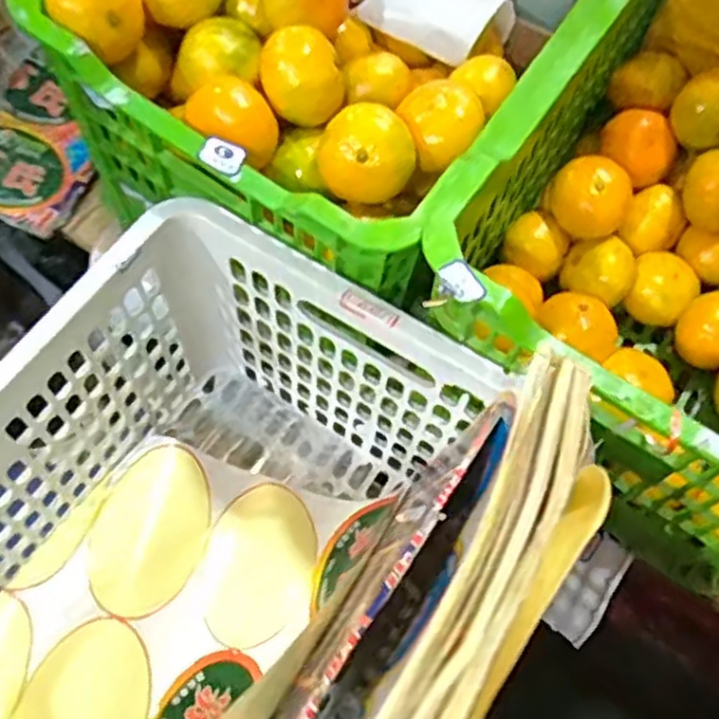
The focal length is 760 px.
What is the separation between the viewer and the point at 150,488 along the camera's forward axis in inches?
25.13

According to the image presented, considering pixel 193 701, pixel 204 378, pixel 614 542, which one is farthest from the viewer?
pixel 204 378

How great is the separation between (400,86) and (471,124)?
6.3 cm

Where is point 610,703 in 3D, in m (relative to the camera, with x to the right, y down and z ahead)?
(0.411, 0.563, 1.238)

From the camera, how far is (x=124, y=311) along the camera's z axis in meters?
0.537

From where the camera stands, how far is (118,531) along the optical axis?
617 millimetres

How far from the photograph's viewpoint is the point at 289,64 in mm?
496

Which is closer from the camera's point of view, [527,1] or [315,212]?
[315,212]

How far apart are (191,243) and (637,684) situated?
110.2cm

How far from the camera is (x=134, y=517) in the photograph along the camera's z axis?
2.052 feet

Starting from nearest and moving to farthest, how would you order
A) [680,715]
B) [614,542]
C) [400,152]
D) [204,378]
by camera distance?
[400,152] < [614,542] < [204,378] < [680,715]

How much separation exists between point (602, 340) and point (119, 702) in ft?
1.480

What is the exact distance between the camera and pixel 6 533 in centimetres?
54.5

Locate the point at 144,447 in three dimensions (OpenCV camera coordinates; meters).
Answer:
(-0.185, 0.075, 0.650)

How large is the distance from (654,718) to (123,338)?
1120mm

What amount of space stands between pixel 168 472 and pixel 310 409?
0.139 metres

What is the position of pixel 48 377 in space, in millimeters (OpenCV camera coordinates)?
(-202, 11, 492)

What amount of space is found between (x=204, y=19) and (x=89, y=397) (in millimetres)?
281

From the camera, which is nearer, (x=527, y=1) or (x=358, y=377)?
(x=358, y=377)

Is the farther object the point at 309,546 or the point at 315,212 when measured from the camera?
the point at 309,546

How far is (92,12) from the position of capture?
49.3 centimetres

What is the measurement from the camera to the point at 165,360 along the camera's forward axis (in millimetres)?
635

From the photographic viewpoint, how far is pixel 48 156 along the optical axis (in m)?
0.719
